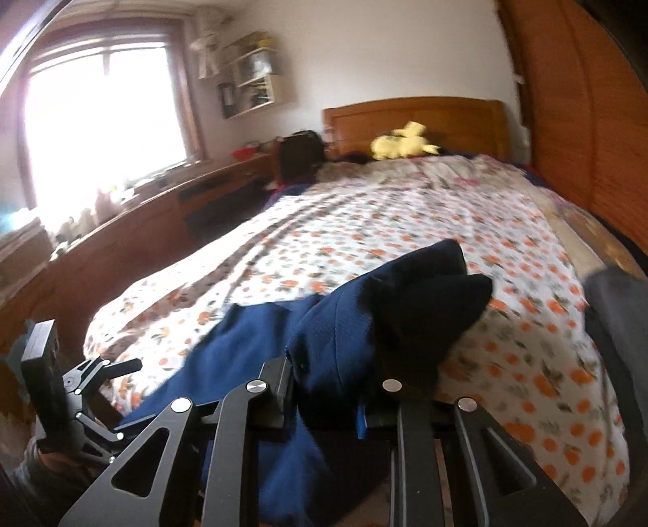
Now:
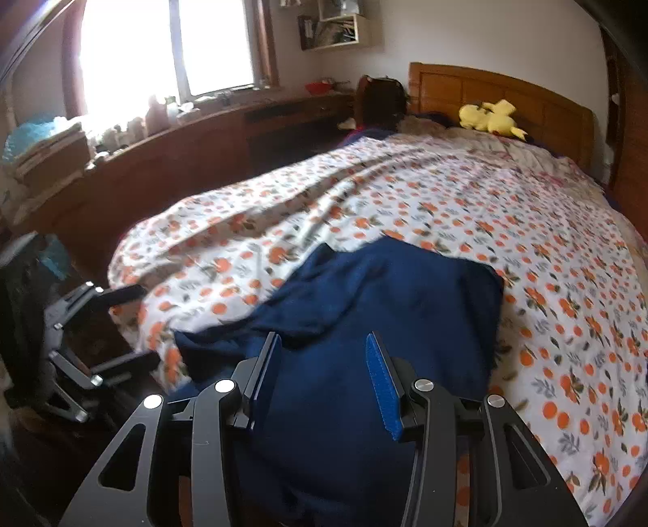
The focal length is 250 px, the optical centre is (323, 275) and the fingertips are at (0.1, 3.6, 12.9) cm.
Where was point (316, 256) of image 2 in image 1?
[229, 314]
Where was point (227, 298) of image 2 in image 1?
[169, 354]
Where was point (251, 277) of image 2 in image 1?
[185, 336]
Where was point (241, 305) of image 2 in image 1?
[178, 357]
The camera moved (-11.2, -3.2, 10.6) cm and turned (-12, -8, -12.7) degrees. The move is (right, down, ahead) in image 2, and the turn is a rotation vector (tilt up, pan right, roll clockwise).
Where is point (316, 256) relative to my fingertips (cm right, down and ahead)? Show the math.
In image 1: (229, 314)
Lens distortion: too large to triangulate
Estimated depth ~ 37.1 cm
Right of the camera ~ -1.2 cm
Down from the camera ~ -2.9 cm
Offset = (right, down, depth) - fingertips = (-1.2, -2.9, 37.1) - (0.1, 3.6, 12.9) = (-1.3, -6.5, 24.2) cm
Would the fingertips close on that exact spot? no
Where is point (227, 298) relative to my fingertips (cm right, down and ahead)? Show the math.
In image 1: (169, 354)
Lens distortion: too large to triangulate
Estimated depth ~ 32.0 cm
Right of the camera ~ -13.1 cm
Down from the camera ~ 3.1 cm
Offset = (right, down, depth) - fingertips = (-13.1, 3.1, 32.0) - (0.1, 3.6, 12.9) = (-13.2, -0.5, 19.1) cm
Would the fingertips close on that exact spot? no
